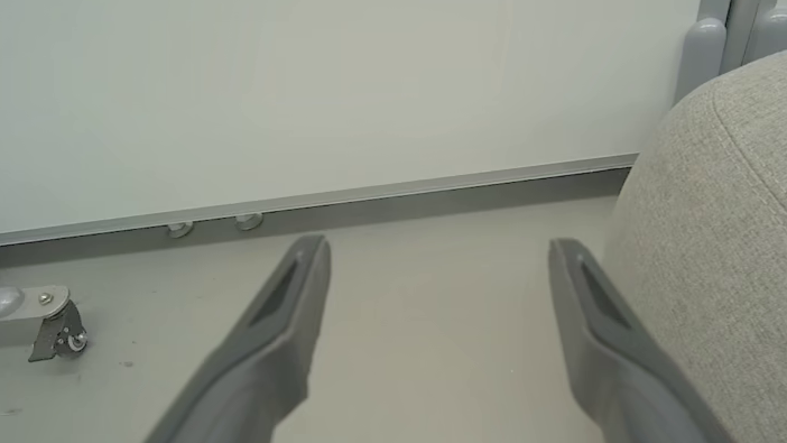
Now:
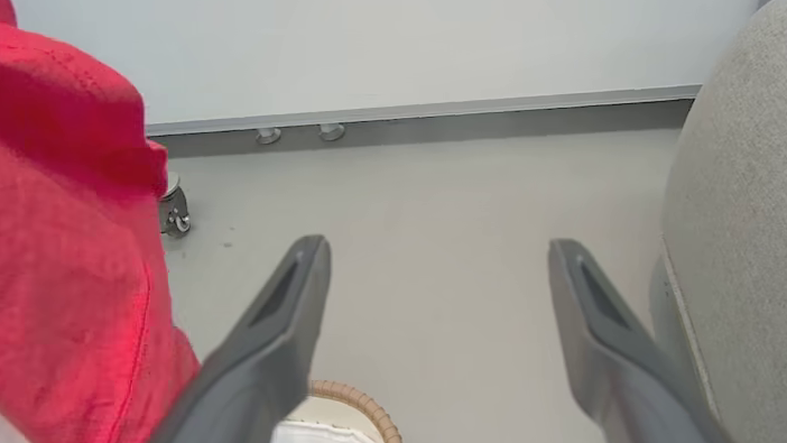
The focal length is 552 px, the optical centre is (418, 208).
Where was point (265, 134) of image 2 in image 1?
[175, 227]
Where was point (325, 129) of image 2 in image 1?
[241, 218]
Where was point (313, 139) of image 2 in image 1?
[229, 230]
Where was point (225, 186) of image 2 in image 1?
[128, 291]
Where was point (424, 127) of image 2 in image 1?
[348, 209]
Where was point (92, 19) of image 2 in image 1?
out of view
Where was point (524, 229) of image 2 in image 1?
[456, 324]
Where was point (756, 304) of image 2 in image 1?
out of view
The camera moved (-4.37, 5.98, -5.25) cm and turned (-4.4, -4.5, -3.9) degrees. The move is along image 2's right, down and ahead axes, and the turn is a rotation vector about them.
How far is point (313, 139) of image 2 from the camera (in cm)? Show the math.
Match in image 1: (229, 230)
Lens distortion: small
With the camera's turn undone = (229, 230) rotated by (4.4, 4.5, 3.9) degrees = (277, 176)
Parallax in y = 176 − 139 = 37 px
Pixels from centre = 176 − 208 = -32 px
Depth = (focal length × move down − pixels from centre × move ahead) / parallax = (552 × 5.98 − (-32) × (-5.25)) / 37 = (3300.96 − 168) / 37 = 3132.96 / 37 = 84.7 cm
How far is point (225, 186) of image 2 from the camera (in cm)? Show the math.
Match in image 1: (128, 291)
Lens distortion: small
With the camera's turn undone = (128, 291) rotated by (4.4, 4.5, 3.9) degrees = (180, 228)
Parallax in x = 180 − 225 = -45 px
Pixels from centre = 180 − 418 = -238 px
Depth = (focal length × move right − pixels from centre × move ahead) / parallax = (552 × (-4.37) − (-238) × (-5.25)) / (-45) = (-2412.24 − 1249.5) / (-45) = -3661.74 / (-45) = 81.4 cm
